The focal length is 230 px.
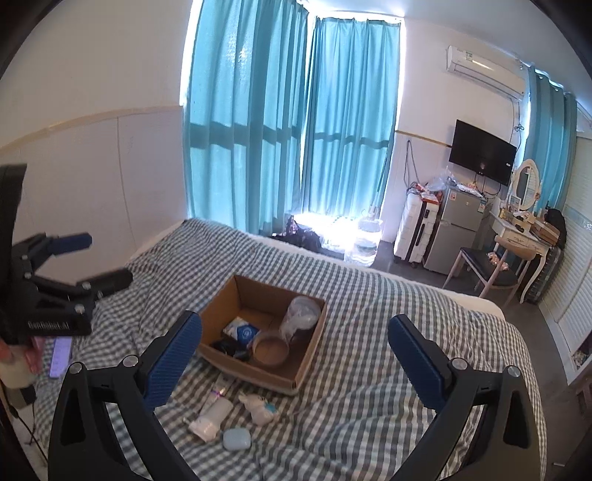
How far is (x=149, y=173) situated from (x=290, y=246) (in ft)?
2.15

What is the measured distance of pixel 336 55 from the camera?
169.1 cm

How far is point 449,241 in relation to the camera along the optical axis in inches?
65.81

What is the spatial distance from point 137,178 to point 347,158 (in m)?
2.01

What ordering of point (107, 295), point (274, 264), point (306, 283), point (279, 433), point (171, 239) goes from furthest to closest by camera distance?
point (171, 239), point (274, 264), point (306, 283), point (279, 433), point (107, 295)

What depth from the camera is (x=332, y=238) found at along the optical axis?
81.70 inches

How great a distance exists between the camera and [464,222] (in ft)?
5.11

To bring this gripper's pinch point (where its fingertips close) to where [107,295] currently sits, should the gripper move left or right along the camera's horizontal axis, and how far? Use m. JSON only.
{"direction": "left", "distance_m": 0.139}

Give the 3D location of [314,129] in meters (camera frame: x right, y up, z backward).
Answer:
(0.192, 1.242, -2.148)

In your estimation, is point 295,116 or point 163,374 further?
point 295,116

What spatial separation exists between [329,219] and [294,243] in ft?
1.94

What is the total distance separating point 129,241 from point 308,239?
5.108 ft

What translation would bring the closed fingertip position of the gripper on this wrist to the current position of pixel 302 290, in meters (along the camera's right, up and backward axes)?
(0.014, -0.073, -0.465)

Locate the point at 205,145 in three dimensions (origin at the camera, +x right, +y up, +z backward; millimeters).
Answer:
(-497, 565, -1088)

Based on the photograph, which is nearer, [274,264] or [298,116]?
[274,264]

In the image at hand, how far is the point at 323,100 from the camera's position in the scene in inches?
78.36

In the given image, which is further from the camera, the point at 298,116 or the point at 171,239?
the point at 298,116

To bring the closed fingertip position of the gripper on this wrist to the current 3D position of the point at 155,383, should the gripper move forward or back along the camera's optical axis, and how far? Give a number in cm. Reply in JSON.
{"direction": "back", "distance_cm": 6.8}

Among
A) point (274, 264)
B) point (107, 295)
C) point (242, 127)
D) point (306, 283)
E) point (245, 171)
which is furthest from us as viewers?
point (245, 171)

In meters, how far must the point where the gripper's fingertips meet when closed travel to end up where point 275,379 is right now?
0.25

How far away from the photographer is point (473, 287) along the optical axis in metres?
1.65

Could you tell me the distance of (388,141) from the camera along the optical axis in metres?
1.97

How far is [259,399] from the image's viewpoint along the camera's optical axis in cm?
33.9

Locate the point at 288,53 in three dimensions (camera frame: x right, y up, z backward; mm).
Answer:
(-67, 1591, -1351)

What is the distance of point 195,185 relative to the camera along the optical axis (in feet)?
3.69

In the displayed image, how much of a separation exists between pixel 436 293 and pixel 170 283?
29.69 inches

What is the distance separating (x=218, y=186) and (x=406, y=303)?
120.9cm
